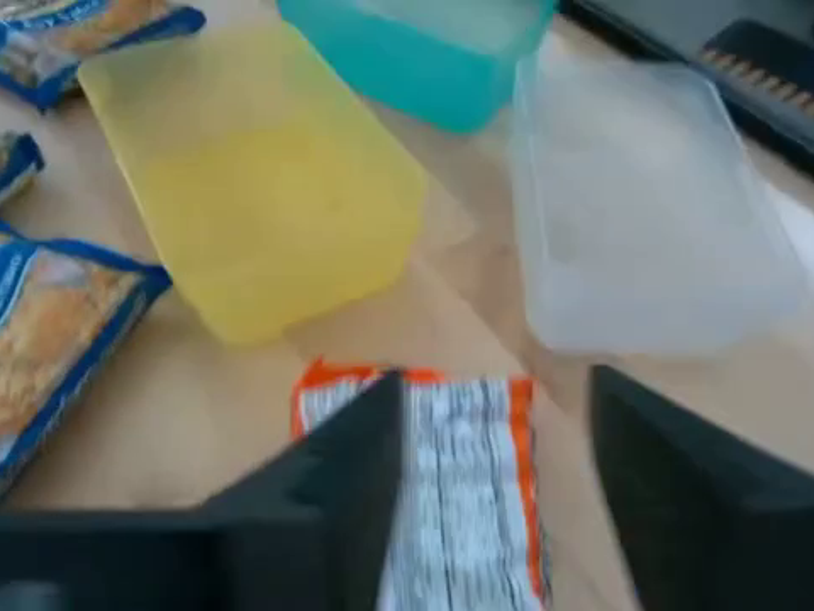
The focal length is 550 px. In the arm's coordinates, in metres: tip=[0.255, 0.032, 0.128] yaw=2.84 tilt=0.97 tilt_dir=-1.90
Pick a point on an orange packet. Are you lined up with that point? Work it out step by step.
Orange packet: at (443, 484)
Going straight down, the gripper lands at: (457, 550)
Gap right in the image ≈ -0.006 m
Gap up in the image ≈ 0.026 m
Image right, in the arm's axes = (cos(yaw), sin(yaw)) = (cos(2.84), sin(2.84)) = (-0.955, 0.297)
Image up, in the arm's axes = (-sin(yaw), cos(yaw)) = (-0.297, -0.955)
Move = gap right × image right + gap up × image up = -0.006 × (-0.955, 0.297) + 0.026 × (-0.297, -0.955) = (-0.002, -0.027) m
Goal = tip + move = (0.255, 0.032) + (-0.002, -0.027) = (0.253, 0.005) m
Length of the move = √((-0.002)² + (-0.027)²) = 0.027 m
Lined up (within 0.02 m)? 0.027 ≥ 0.02, so no
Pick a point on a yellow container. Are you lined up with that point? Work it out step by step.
Yellow container: at (256, 170)
Going straight down, the gripper lands at: (457, 550)
Gap right in the image ≈ -0.127 m
Gap up in the image ≈ 0.226 m
Image right, in the arm's axes = (cos(yaw), sin(yaw)) = (cos(2.84), sin(2.84)) = (-0.955, 0.297)
Image up, in the arm's axes = (-sin(yaw), cos(yaw)) = (-0.297, -0.955)
Move = gap right × image right + gap up × image up = -0.127 × (-0.955, 0.297) + 0.226 × (-0.297, -0.955) = (0.054, -0.254) m
Goal = tip + move = (0.255, 0.032) + (0.054, -0.254) = (0.309, -0.222) m
Length of the move = √(0.054² + (-0.254)²) = 0.260 m
Lined up (within 0.02 m)? 0.260 ≥ 0.02, so no
